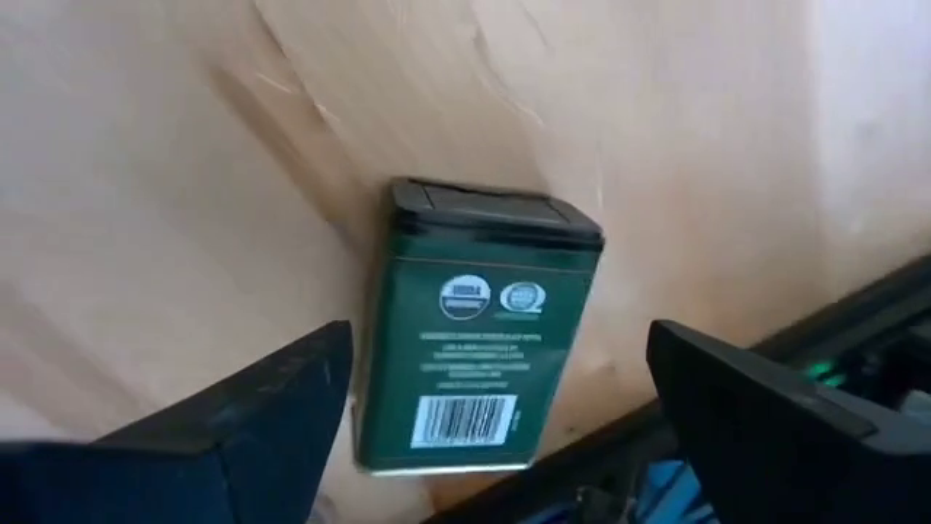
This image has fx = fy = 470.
Gripper-frame vertical error to the dark green spice tin at pixel (472, 350)? Reply in plain English.
It's 1.2 centimetres down.
sideways move needed to align with the dark green spice tin at pixel (472, 350)? Reply in plain English.
From here, 0.8 centimetres left.
Depth of the dark green spice tin at pixel (472, 350) from the viewer? Reply in plain English.
Its depth is about 12.9 centimetres.
